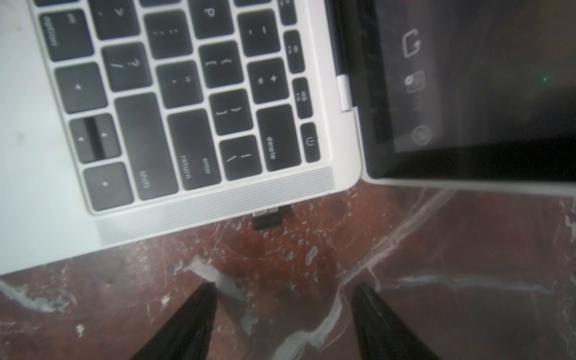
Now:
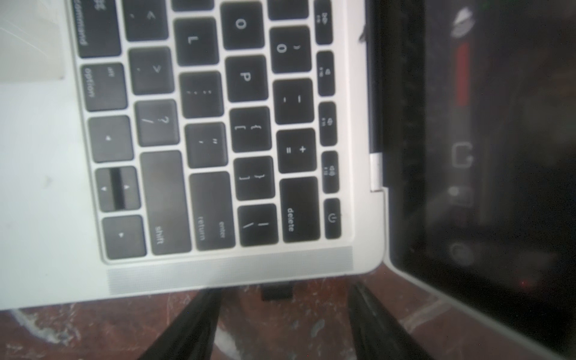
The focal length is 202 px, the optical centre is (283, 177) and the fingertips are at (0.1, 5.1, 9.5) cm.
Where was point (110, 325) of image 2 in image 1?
[106, 284]
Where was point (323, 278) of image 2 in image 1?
[310, 205]
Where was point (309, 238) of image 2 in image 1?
[291, 164]
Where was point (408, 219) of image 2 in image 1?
[375, 122]
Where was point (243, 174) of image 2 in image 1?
[219, 109]
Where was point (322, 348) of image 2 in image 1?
[318, 274]
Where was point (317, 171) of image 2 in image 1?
[290, 98]
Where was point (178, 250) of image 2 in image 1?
[165, 192]
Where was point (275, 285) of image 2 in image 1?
[265, 213]
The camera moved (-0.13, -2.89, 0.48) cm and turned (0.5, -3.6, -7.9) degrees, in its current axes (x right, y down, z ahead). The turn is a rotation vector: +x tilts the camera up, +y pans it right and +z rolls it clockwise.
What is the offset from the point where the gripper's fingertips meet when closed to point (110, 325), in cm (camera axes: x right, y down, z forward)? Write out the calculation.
In image 1: (106, 284)
Lens distortion: small
Without the rotation = (106, 284) rotated by (-0.5, 3.6, 7.9) degrees = (114, 257)
Disparity in y = 257 - 325 = -68 px
Pixels from centre = 257 - 177 = 80 px
Depth = (focal length * move down - pixels from centre * move ahead) / disparity = (202 * (-2.89) - 80 * 0.48) / (-68) = (-583.78 - 38.4) / (-68) = -622.18 / (-68) = 9.1 cm
Right of the camera: about -7.8 cm
Down from the camera: about 6.3 cm
From the fingertips = (right, down, depth) - fingertips = (-7.8, 6.3, 9.1) - (0.1, 5.1, 9.5) = (-7.9, 1.2, -0.4) cm
Between the fingers? no
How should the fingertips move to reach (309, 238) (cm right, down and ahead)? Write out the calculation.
In image 1: (291, 164)
Lens distortion: small
Without the rotation = (291, 164) rotated by (-0.5, 3.6, 7.9) degrees = (305, 168)
Disparity in y = 168 - 238 = -70 px
Pixels from centre = 168 - 177 = -9 px
Depth = (focal length * move down - pixels from centre * move ahead) / disparity = (202 * (-2.89) - (-9) * 0.48) / (-70) = (-583.78 - (-4.32)) / (-70) = -579.46 / (-70) = 8.3 cm
Right of the camera = (x - centre x) * depth / focal length = (309 - 283) * 8.3 / 202 = 1.1 cm
Down from the camera = (y - centre y) * depth / focal length = (238 - 177) * 8.3 / 202 = 2.5 cm
From the fingertips = (right, down, depth) - fingertips = (1.1, 2.5, 8.3) - (0.1, 5.1, 9.5) = (1.0, -2.6, -1.2) cm
Between the fingers? no
